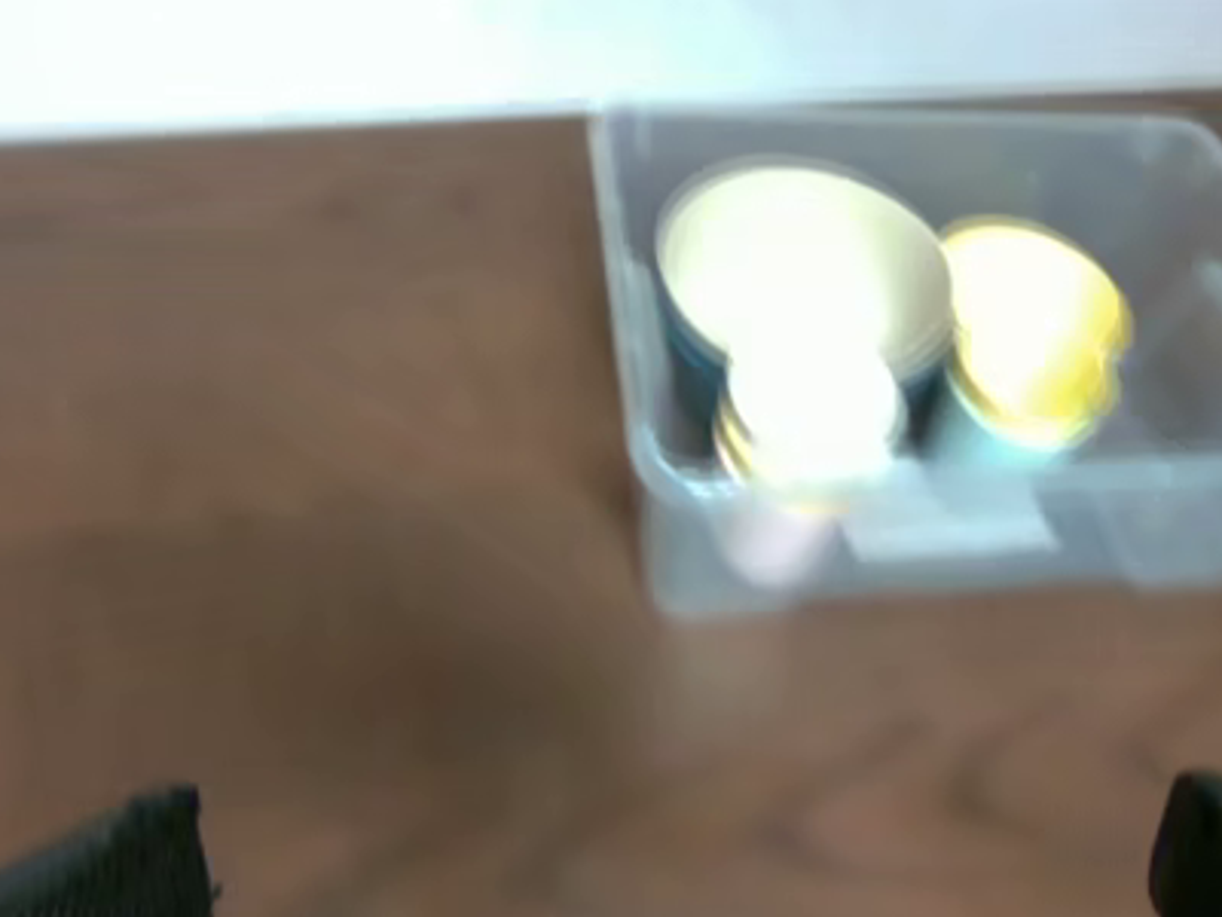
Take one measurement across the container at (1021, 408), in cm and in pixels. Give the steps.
Actual span ≈ 28.0 cm
Opposite edges: (1005, 116), (1032, 582)
Apparent span = √((1032 - 1005)² + (582 - 116)²) = 467 px
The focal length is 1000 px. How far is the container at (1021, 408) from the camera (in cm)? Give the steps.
Depth = focal length · actual span / apparent span = 1000 · 28.0 / 467 = 60.0 cm
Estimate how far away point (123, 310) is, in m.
0.615
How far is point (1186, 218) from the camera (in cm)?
61.0
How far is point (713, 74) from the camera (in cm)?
77.5
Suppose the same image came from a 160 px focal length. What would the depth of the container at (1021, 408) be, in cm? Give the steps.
Depth = focal length · actual span / apparent span = 160 · 28.0 / 467 = 9.6 cm
